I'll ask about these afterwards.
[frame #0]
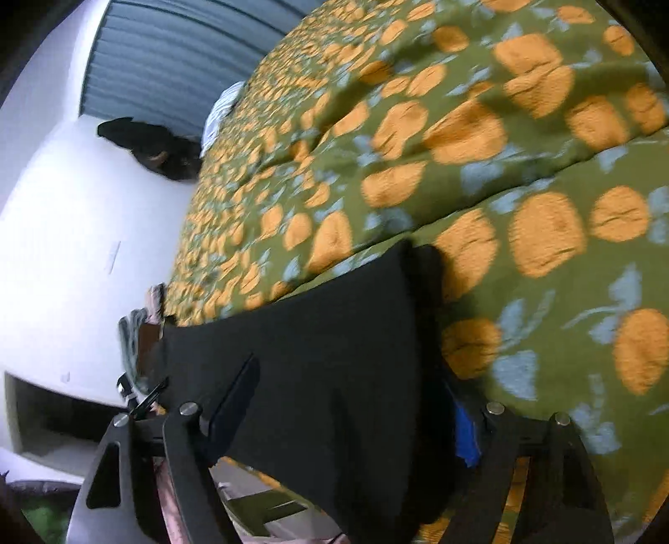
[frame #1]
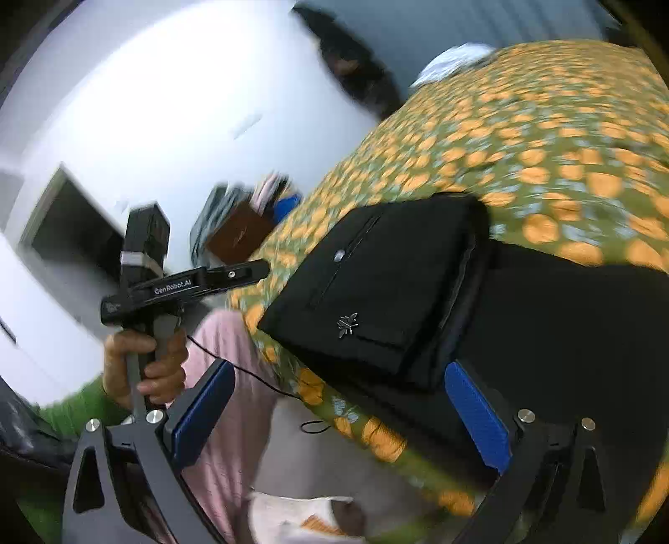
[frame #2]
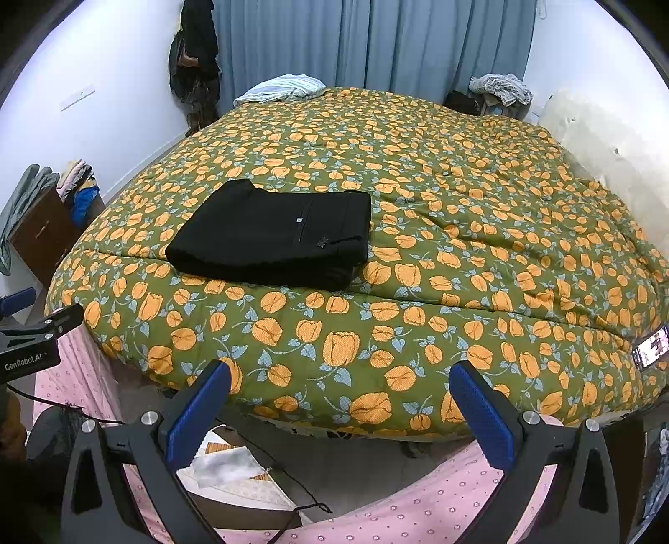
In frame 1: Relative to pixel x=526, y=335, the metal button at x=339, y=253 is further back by 12.1 centimeters.
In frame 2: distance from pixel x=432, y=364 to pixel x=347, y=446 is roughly 50.5 centimeters
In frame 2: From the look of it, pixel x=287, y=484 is 55.7 centimeters from the camera.
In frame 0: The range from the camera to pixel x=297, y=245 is 21.9 centimeters.
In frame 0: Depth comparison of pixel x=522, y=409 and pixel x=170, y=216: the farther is pixel x=170, y=216.
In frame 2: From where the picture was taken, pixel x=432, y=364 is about 31.7 centimeters away.
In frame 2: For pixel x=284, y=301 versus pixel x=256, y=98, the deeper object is pixel x=256, y=98.
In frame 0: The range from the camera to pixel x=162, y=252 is 206.1 centimeters.
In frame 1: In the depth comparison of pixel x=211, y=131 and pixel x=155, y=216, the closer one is pixel x=155, y=216.
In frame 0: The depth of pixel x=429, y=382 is 9.6 centimeters.
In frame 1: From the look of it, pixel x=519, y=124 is 29.9 centimeters from the camera.
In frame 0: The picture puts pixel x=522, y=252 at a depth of 8.4 centimeters.
